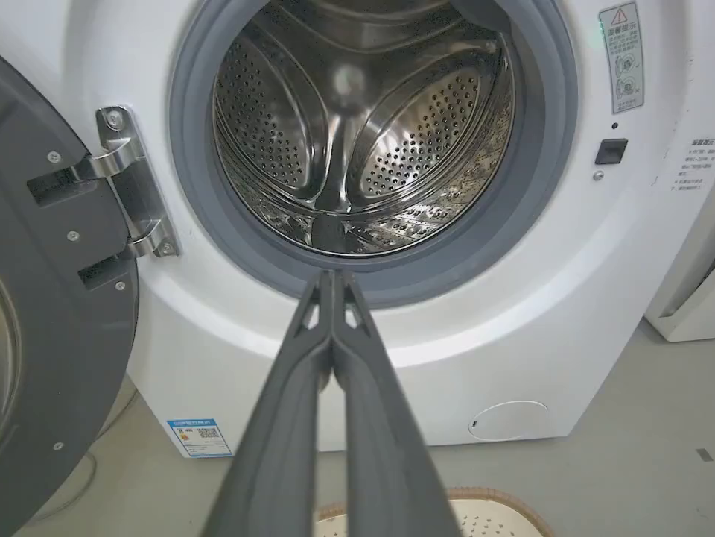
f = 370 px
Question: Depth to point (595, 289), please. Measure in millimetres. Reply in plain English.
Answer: Point (595, 289) sits 396 mm from the camera.

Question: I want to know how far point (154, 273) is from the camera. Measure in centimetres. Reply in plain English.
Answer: The distance between the lens and point (154, 273) is 36.4 cm.

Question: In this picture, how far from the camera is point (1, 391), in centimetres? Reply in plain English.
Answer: From where the picture was taken, point (1, 391) is about 23.4 cm away.

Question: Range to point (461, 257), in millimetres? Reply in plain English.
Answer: From the viewpoint of this photo, point (461, 257) is 397 mm away.

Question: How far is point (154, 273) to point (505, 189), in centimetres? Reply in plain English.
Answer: The segment joining point (154, 273) and point (505, 189) has a length of 37.0 cm.

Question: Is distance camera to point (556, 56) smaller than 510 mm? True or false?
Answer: true

